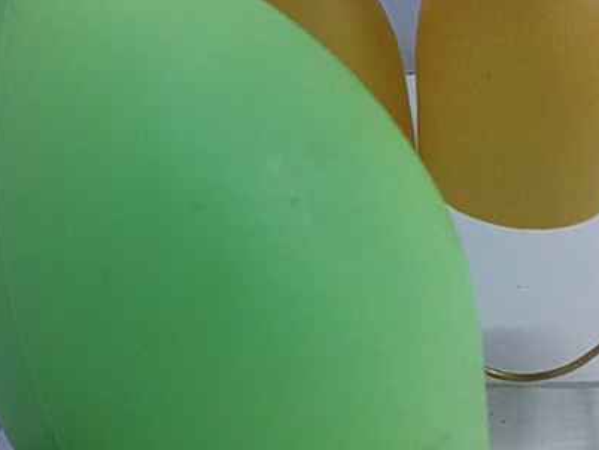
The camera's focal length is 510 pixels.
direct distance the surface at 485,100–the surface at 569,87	1.1 in
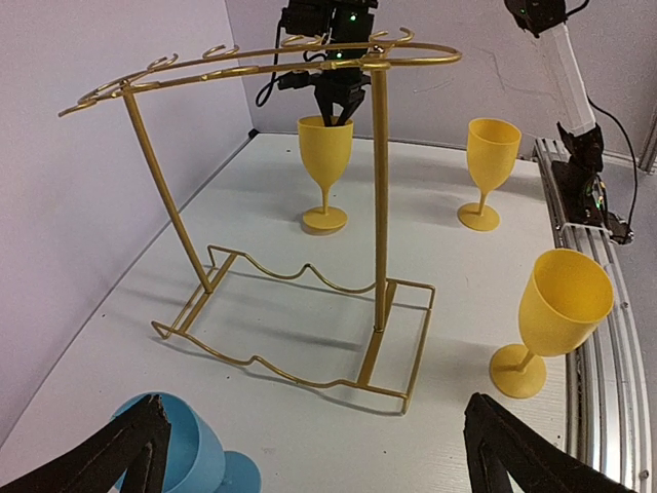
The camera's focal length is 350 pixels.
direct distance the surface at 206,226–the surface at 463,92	24.3 in
